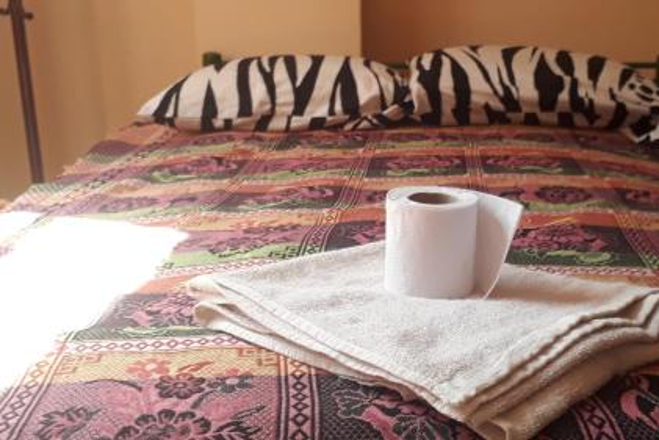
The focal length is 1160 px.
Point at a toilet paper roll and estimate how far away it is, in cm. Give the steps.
Location: (446, 241)
Endpoints: (385, 254), (515, 226)
Size in pixels = √((515 - 385)² + (254 - 226)²) = 133 px
Actual size ≈ 14.6 cm
Distance from the camera = focal length × actual size / size in pixels = 1160 × 14.6 / 133 = 127.3 cm
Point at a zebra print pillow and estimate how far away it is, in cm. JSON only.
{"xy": [539, 90], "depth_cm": 222.2}
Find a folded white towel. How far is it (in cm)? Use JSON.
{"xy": [453, 337], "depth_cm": 118.7}
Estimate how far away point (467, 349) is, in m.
1.16
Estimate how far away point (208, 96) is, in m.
2.22
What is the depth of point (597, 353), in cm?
116.5
